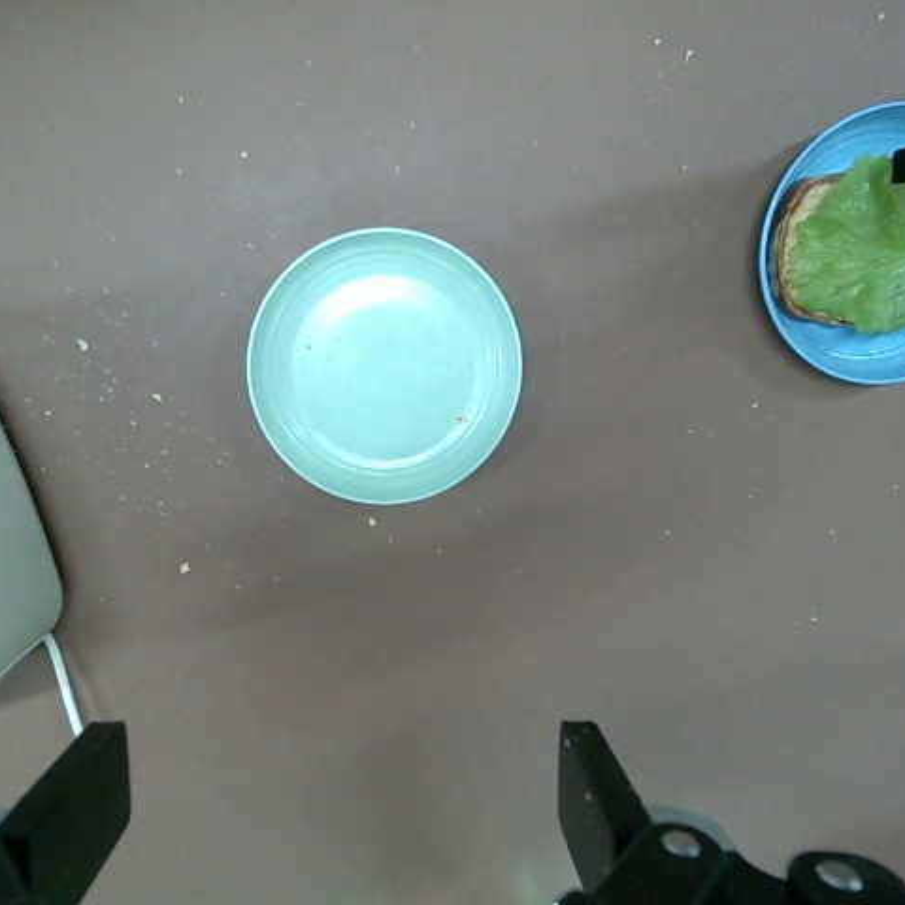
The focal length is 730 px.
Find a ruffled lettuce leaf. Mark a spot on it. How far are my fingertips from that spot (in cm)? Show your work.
Where the fingertips would meet: pixel (346, 737), depth ≈ 16.4 cm
Ruffled lettuce leaf: pixel (887, 249), depth ≈ 51.4 cm
Ahead = object depth - fingertip depth = 51.4 - 16.4 = 35.0 cm
Right of the fingertips ≈ 36.1 cm
Down from the fingertips ≈ -21.2 cm
Straight-line distance = sqrt(ahead^2 + right^2 + down^2) = sqrt(35.0^2 + 36.1^2 + (-21.2)^2) = 54.6 cm
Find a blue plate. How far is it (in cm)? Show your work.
Pixel: (383, 344)
Opposite edges: (247, 365), (521, 365)
Span in the image = 521 - 247 = 274 px
Physical span ≈ 19.8 cm
Distance from the camera = focal length * physical span / span in the image = 730 * 19.8 / 274 = 52.8 cm
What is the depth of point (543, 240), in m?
0.537
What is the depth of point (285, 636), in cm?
58.7
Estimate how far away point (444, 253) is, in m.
0.514
